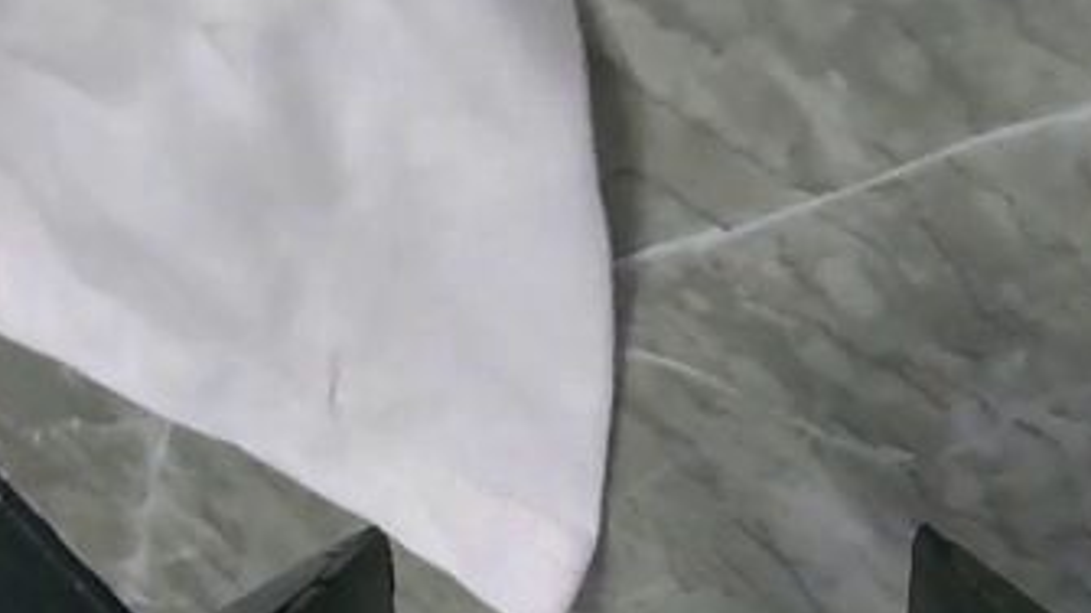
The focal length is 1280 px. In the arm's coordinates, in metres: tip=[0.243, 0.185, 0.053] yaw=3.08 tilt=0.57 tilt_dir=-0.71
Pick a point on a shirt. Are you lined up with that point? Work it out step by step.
Shirt: at (275, 154)
Spot straight below the gripper: (796, 395)
Offset right in the picture ≈ -0.089 m
Offset up in the picture ≈ 0.023 m
Picture right, in the arm's axes = (cos(yaw), sin(yaw)) = (cos(3.08), sin(3.08)) = (-0.998, 0.062)
Picture up, in the arm's axes = (-sin(yaw), cos(yaw)) = (-0.062, -0.998)
Move = offset right × picture right + offset up × picture up = -0.089 × (-0.998, 0.062) + 0.023 × (-0.062, -0.998) = (0.087, -0.028) m
New position = tip + move = (0.243, 0.185) + (0.087, -0.028) = (0.330, 0.157) m
Length of the move = √(0.087² + (-0.028)²) = 0.091 m
Lined up (within 0.02 m)? 0.091 ≥ 0.02, so no
